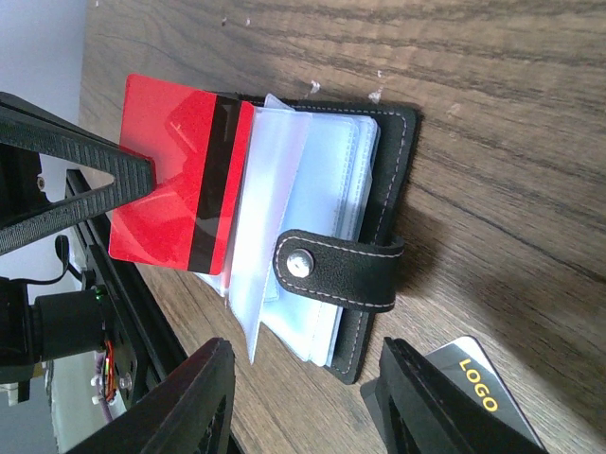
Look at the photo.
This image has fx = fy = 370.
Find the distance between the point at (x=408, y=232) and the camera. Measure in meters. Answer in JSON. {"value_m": 0.125}
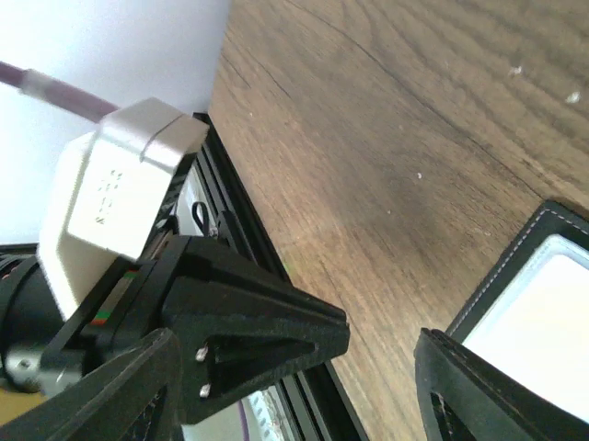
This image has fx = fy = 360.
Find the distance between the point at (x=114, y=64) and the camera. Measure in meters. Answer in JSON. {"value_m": 0.463}
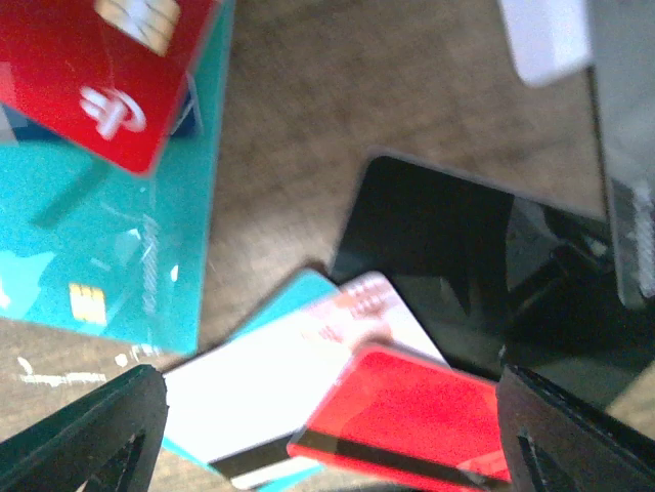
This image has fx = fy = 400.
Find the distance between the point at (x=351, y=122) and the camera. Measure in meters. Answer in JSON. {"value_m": 0.073}
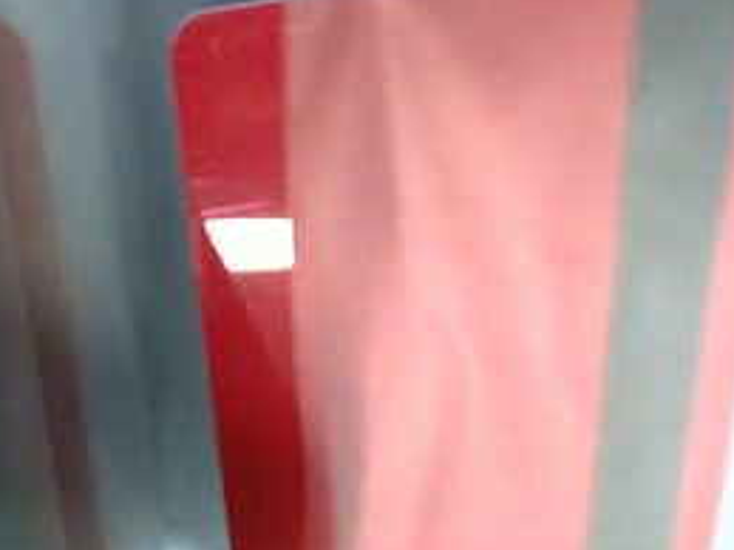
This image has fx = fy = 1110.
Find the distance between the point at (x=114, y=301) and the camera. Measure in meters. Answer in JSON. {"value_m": 0.086}
